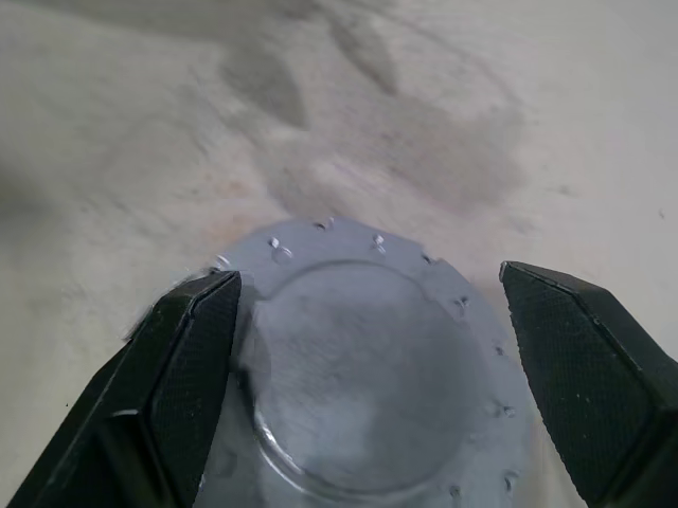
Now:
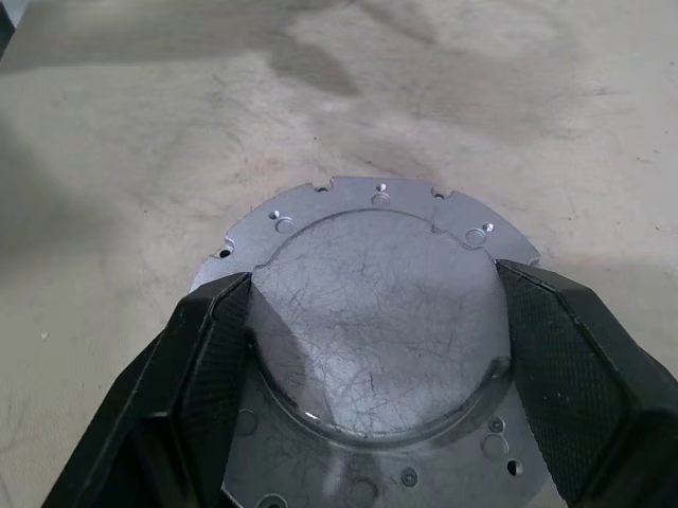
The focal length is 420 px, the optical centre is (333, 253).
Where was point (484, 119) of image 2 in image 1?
[452, 191]
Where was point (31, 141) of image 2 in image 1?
out of view
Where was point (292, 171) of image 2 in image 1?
[255, 201]
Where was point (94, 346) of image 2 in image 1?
out of view
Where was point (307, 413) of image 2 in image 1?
moved
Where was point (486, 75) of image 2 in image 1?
[463, 146]
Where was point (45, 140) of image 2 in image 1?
out of view
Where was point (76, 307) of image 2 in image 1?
out of view
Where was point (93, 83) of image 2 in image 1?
[51, 37]
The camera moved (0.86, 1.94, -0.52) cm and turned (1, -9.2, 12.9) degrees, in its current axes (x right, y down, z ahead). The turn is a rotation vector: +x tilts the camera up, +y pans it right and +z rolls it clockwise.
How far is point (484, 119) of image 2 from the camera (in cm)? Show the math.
Match in image 1: (452, 191)
Lens distortion: small
Corrected for the turn = (452, 191) rotated by (-1, 9.2, -12.9) degrees = (510, 161)
Disparity in y = 161 - 119 = 42 px
Pixels from centre = 161 - 253 = -92 px
Depth = (focal length * move down - pixels from centre * move ahead) / disparity = (420 * 1.94 - (-92) * (-0.52)) / 42 = (814.8 - 47.84) / 42 = 766.96 / 42 = 18.3 cm
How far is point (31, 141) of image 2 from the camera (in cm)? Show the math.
Match in image 1: out of view, so can't triangulate
Depth by eye ~ 17.5 cm
